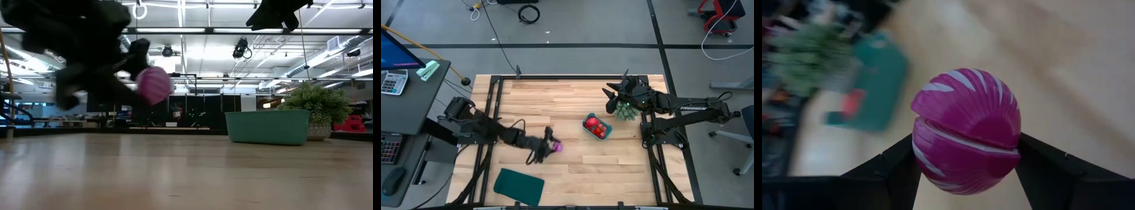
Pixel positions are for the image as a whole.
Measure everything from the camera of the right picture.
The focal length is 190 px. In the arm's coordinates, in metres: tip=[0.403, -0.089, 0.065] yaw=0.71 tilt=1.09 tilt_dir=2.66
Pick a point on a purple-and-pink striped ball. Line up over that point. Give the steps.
Purple-and-pink striped ball: pixel (965, 129)
Going straight down, the gripper lands at: (967, 139)
Offset right in the picture ≈ 0.019 m
Offset up in the picture ≈ -0.013 m, ignoring height (the point only appears above the landing spot because of the viewpoint)
Picture right, in the arm's axes = (cos(yaw), sin(yaw)) = (cos(0.71), sin(0.71)) = (0.758, 0.652)
Picture up, in the arm's axes = (-sin(yaw), cos(yaw)) = (-0.652, 0.758)
Move = offset right · picture right + offset up · picture up = 0.019 · (0.758, 0.652) + (-0.013) · (-0.652, 0.758) = (0.023, 0.003) m
New position = tip + move = (0.403, -0.089) + (0.023, 0.003) = (0.426, -0.086) m
Length of the move = √(0.023² + 0.003²) = 0.023 m
Lined up to begin with (within 0.02 m)? 0.023 ≥ 0.02, so no
